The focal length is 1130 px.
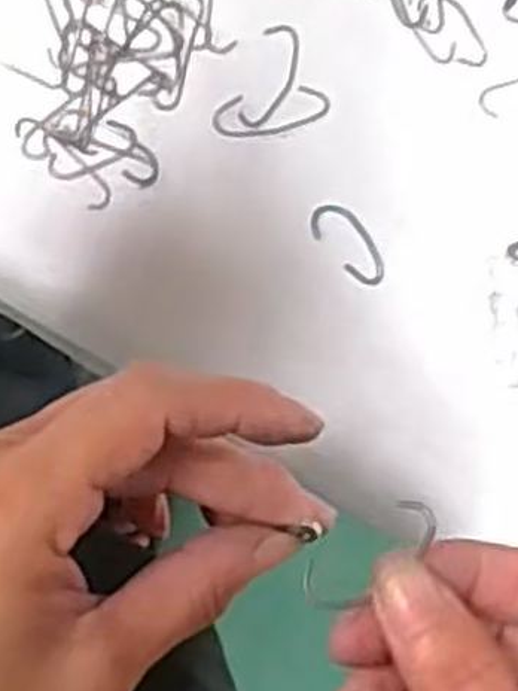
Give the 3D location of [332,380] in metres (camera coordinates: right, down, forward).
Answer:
(0.028, 0.013, 0.430)

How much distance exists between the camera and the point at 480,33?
439 millimetres

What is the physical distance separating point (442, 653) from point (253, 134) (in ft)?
0.79

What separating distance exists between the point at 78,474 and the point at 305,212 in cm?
21.5

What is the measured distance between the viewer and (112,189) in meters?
0.41

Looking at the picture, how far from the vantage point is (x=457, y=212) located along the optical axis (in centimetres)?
43.7

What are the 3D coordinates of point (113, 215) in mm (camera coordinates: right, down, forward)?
(-53, -48, 412)

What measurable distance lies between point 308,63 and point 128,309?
11.4 centimetres

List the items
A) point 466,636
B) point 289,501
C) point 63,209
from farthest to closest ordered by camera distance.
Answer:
1. point 63,209
2. point 289,501
3. point 466,636

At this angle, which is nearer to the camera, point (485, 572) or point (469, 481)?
point (485, 572)

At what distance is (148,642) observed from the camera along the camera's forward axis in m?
0.25

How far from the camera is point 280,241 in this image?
1.393 feet

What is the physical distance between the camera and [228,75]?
1.377 feet

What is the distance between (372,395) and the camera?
43.2 cm

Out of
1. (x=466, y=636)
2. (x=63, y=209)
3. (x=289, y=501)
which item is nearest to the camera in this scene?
(x=466, y=636)

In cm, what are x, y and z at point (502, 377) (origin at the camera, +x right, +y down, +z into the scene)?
(9.3, 1.2, 44.0)

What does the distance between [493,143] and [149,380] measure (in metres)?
0.24

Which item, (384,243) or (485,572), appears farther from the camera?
(384,243)

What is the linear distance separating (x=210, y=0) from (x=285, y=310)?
0.12m

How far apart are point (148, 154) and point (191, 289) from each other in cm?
5.2

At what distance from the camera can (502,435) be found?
440 millimetres

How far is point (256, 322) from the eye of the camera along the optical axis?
16.70 inches
